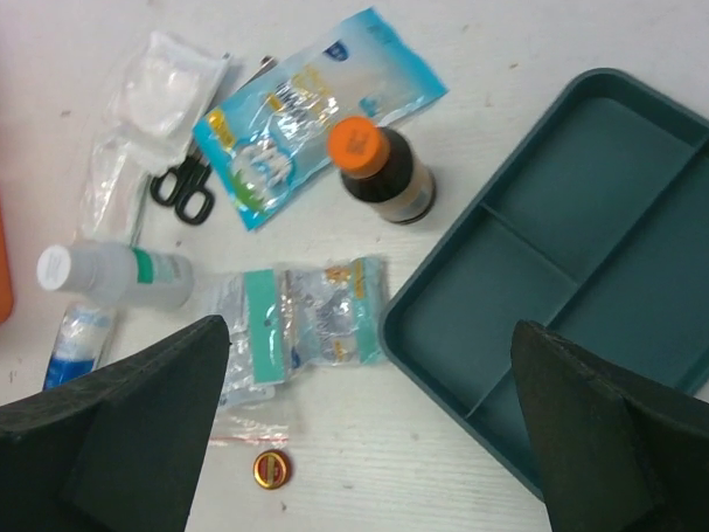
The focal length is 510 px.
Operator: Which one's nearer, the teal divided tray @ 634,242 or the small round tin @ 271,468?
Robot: The teal divided tray.
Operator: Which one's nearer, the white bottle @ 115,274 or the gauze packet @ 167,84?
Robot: The white bottle.
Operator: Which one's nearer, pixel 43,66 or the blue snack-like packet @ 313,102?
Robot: The blue snack-like packet @ 313,102.
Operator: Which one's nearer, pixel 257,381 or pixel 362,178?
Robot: Pixel 362,178.
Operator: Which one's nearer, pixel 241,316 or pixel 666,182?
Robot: Pixel 666,182.
